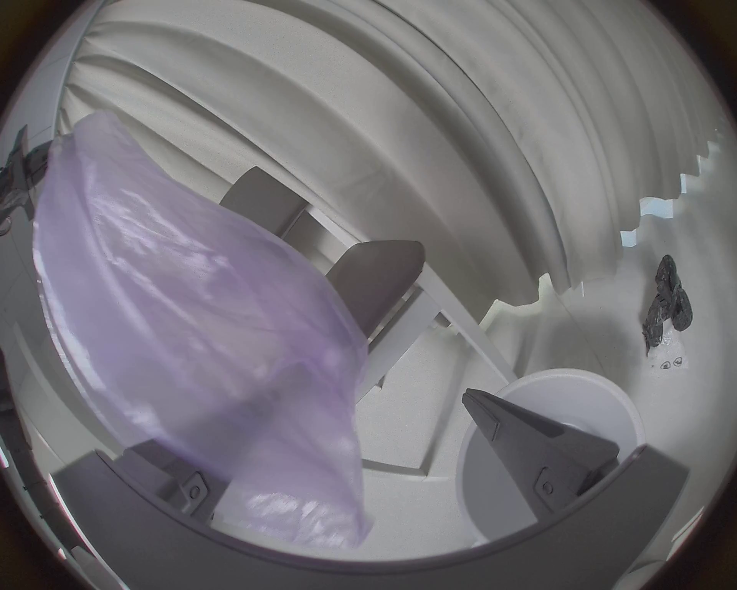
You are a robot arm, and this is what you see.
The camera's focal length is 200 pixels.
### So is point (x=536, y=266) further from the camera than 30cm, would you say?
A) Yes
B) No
A

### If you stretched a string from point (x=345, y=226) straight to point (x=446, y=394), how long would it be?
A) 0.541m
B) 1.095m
A

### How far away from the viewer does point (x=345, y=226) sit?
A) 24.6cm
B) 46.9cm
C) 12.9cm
B

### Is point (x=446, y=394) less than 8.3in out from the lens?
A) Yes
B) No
B

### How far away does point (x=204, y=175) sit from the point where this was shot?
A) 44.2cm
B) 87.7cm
A

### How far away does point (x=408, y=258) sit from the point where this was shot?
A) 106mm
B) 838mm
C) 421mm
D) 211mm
D

